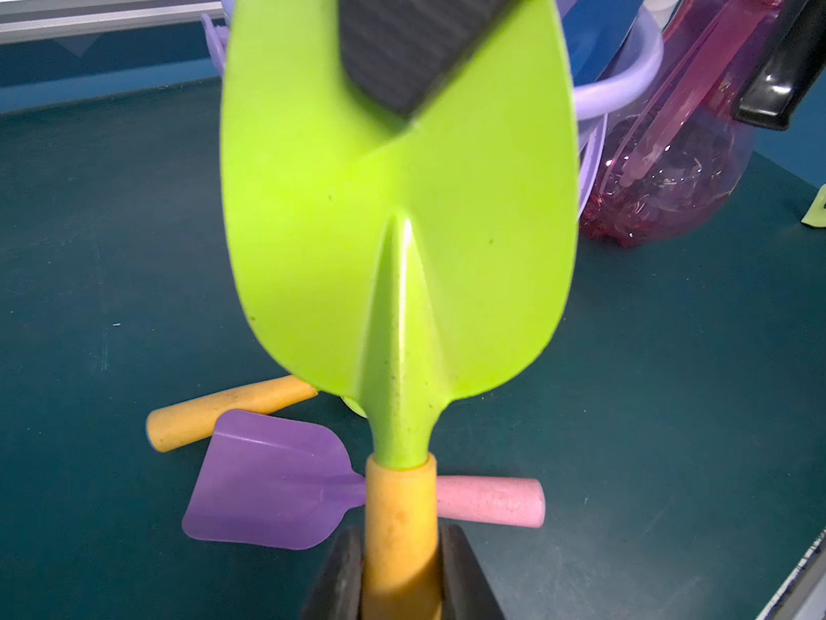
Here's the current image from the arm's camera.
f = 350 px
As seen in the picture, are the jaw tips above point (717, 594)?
yes
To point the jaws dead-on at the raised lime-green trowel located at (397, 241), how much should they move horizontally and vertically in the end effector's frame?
0.001 m to the left; 0.072 m up
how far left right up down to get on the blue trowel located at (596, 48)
0.099 m to the right; 0.131 m up
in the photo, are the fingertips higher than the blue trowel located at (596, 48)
no
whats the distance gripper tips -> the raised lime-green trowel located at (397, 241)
0.073 m
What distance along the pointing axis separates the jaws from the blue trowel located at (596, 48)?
0.159 m
